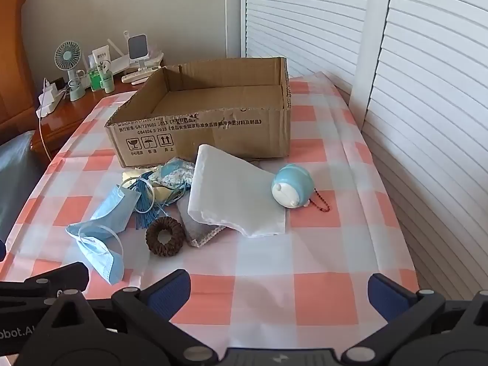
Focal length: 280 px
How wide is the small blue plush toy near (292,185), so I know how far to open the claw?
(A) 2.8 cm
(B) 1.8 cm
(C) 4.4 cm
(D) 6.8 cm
C
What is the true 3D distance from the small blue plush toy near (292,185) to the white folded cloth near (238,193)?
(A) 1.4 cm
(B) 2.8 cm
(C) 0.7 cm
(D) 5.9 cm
D
